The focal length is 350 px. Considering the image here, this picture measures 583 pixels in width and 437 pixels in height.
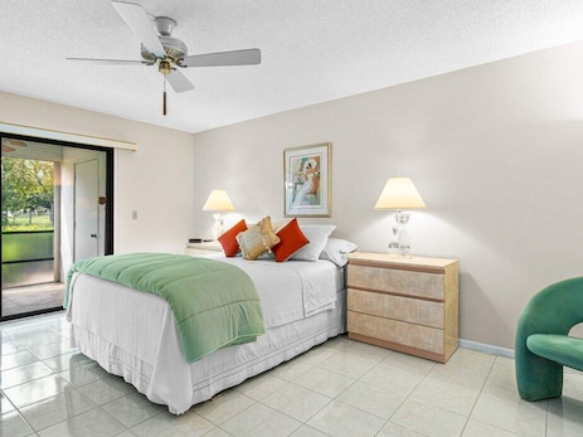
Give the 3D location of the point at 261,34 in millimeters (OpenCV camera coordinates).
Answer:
(-230, -1329, 2515)

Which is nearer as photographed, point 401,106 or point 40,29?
point 40,29

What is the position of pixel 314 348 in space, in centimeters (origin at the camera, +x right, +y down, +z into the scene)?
(19, 117, 322)

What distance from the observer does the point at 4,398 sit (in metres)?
2.09

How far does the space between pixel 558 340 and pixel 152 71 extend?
3.59 metres

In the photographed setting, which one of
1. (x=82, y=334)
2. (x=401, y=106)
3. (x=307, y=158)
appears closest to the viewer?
(x=82, y=334)

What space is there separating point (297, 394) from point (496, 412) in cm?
119

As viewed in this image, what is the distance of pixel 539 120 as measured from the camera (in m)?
2.99

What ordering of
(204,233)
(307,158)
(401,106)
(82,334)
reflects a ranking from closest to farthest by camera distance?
(82,334), (401,106), (307,158), (204,233)

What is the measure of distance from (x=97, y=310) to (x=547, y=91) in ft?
12.7

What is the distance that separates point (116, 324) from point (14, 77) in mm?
2597

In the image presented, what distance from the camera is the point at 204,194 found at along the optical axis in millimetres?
5391

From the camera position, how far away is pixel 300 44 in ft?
8.86

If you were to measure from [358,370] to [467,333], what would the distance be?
3.86 ft

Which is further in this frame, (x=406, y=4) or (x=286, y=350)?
(x=286, y=350)

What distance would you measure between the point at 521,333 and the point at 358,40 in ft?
7.60

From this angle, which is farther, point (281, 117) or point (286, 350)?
point (281, 117)

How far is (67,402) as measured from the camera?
6.89 ft

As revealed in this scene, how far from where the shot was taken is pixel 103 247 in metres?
4.43

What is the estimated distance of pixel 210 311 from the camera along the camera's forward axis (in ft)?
6.92

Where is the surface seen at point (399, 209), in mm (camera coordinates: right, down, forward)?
(1008, -84, 3460)

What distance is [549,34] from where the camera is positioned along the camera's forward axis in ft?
8.99

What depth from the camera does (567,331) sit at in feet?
8.05
